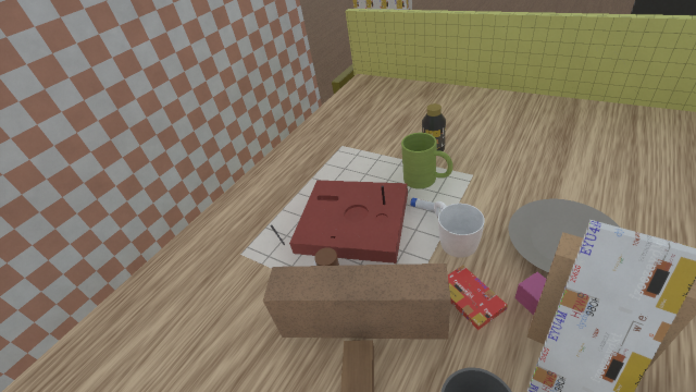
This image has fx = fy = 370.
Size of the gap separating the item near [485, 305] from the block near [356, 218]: 7.7 cm
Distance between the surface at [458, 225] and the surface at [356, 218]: 18.2 cm
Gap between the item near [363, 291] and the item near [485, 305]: 0.9 cm
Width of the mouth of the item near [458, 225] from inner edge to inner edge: 6.8 cm
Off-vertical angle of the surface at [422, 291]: 90°
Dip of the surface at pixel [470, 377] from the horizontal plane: 82°
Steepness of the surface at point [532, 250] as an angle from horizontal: 22°
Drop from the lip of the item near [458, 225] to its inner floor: 6.0 cm
